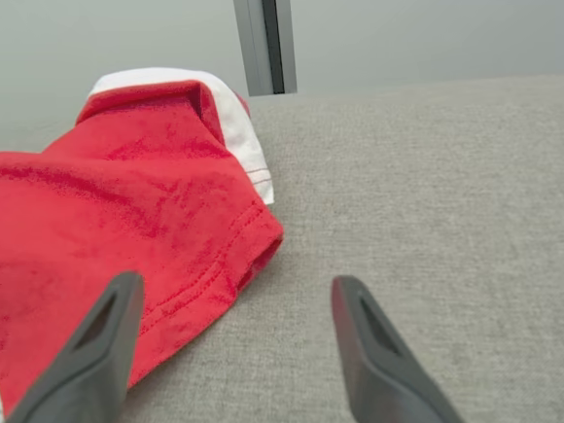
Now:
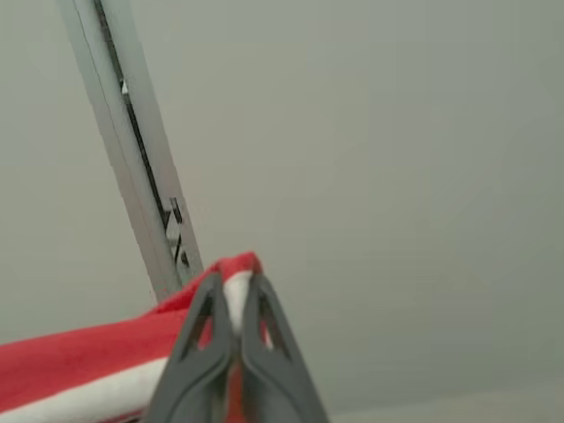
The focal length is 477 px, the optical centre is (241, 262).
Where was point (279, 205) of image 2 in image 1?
out of view
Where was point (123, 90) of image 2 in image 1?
out of view
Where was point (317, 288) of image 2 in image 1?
out of view
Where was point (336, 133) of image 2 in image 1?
out of view
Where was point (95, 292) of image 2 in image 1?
out of view
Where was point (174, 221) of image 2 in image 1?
out of view
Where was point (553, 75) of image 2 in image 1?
out of view
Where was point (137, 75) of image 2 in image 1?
out of view
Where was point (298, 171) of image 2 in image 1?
out of view
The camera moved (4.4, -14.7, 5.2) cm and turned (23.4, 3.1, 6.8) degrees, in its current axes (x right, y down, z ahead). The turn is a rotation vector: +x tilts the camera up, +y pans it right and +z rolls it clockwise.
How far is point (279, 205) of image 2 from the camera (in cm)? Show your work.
Same point in image 1: out of view, so can't triangulate
Depth by eye: about 58.6 cm
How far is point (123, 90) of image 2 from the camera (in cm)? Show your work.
Same point in image 1: out of view, so can't triangulate
Depth by eye: about 57.2 cm
